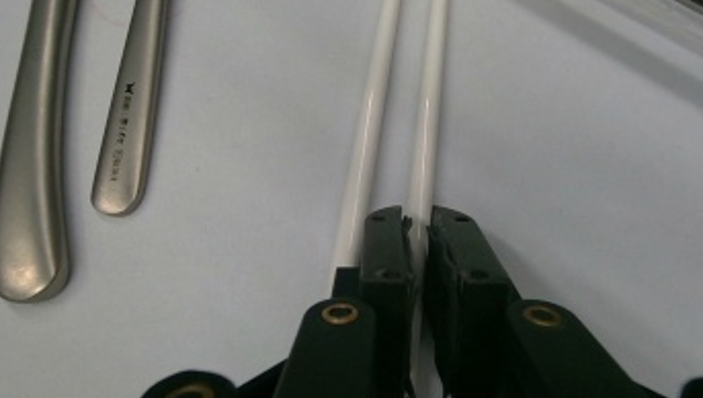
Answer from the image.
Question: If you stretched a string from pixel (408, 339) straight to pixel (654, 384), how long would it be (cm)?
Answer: 6.6 cm or so.

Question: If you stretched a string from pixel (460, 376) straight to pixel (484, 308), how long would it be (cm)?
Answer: 1.2 cm or so.

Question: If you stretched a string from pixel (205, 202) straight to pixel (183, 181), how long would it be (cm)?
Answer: 0.9 cm or so.

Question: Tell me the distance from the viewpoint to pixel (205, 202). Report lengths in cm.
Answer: About 12.0 cm from the camera.

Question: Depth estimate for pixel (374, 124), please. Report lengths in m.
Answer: Depth: 0.125 m.

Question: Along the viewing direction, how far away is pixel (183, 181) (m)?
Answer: 0.123 m.

